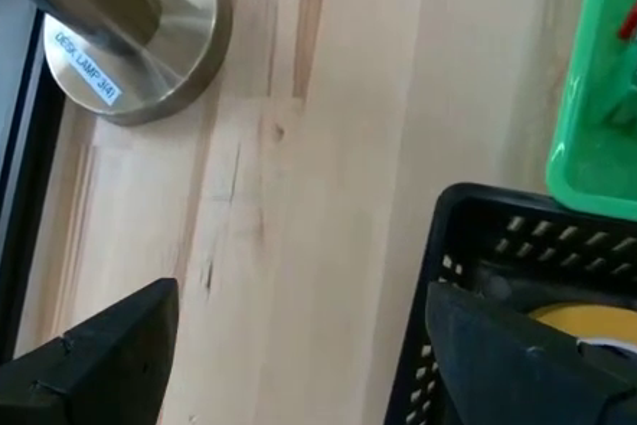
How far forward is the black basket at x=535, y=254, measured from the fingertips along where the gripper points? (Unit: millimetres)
Around 49 millimetres

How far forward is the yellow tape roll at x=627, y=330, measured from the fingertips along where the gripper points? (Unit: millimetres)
Around 20 millimetres

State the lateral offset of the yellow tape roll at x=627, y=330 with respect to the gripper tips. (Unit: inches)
Right: 3.8 inches

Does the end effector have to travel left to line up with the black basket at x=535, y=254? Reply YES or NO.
NO

